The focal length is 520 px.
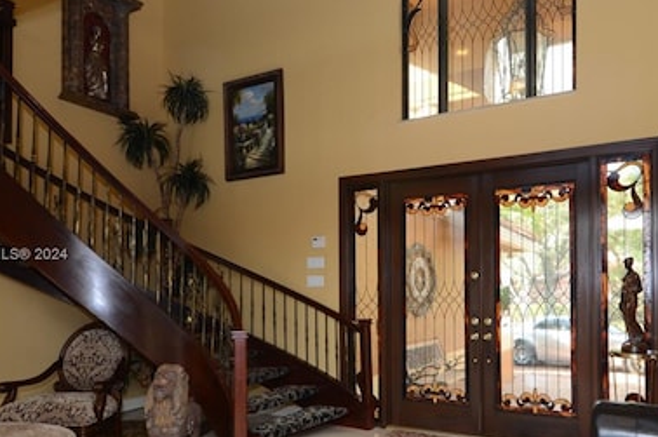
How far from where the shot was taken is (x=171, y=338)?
4.34 metres

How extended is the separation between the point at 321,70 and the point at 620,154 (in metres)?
3.29

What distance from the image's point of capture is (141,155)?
6716mm

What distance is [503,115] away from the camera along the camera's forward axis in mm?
4678

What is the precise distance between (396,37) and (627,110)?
2.41 metres

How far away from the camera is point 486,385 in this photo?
458cm

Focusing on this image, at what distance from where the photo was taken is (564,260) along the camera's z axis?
4.30 metres

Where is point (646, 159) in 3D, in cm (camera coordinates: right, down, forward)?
(259, -49, 395)

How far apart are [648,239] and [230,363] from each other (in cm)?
392

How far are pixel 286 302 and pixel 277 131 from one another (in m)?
1.97

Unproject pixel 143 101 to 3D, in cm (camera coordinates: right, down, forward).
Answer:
(-232, -148, 722)

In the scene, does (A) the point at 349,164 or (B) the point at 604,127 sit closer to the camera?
(B) the point at 604,127

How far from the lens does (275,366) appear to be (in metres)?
5.69

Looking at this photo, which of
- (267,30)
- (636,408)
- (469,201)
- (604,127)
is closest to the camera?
(636,408)

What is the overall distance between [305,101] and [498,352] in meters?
3.45

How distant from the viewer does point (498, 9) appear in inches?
195

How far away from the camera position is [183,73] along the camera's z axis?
7.28 m

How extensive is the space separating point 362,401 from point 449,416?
2.88 feet

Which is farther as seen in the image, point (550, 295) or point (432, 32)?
point (432, 32)

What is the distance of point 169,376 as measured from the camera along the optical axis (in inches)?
155

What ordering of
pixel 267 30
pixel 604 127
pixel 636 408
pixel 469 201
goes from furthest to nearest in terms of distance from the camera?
pixel 267 30 > pixel 469 201 > pixel 604 127 > pixel 636 408

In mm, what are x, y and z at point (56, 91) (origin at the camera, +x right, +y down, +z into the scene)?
(-2893, -1351, 6226)
